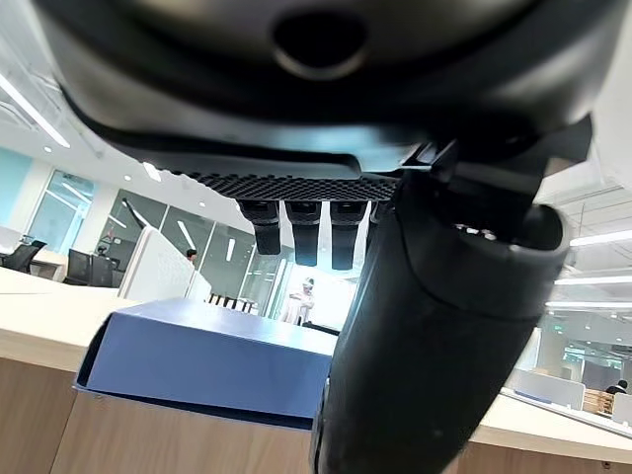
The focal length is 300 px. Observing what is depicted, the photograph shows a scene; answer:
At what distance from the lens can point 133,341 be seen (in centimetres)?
15.2

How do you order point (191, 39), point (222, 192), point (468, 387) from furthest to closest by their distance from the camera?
point (222, 192), point (468, 387), point (191, 39)

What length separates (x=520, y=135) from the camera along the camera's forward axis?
0.052 metres

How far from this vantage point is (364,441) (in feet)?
0.232

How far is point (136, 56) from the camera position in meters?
0.044

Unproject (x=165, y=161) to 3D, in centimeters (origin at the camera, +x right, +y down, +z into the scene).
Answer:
(-3.6, -1.9, 6.5)

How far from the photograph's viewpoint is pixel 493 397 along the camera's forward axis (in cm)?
6.4

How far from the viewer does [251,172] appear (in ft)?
0.224

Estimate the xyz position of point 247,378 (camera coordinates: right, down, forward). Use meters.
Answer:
(-0.045, 0.071, 0.162)

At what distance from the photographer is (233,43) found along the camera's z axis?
0.134ft

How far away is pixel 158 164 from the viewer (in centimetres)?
6.7

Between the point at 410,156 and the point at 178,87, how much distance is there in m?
0.041

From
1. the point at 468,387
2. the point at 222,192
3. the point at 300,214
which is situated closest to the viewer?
the point at 468,387

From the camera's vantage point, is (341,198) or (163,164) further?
(341,198)

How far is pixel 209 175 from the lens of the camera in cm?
7.5

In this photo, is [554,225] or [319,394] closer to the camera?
[554,225]

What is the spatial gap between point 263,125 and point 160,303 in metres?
0.231

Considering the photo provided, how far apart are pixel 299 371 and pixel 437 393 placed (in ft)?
0.395

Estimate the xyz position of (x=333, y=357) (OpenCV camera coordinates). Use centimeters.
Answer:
(0.1, 3.3, 8.8)

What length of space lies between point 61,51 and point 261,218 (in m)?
0.099

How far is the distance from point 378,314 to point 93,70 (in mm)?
65

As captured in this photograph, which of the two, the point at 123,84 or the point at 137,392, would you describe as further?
the point at 137,392

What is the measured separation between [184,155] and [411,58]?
0.047 m
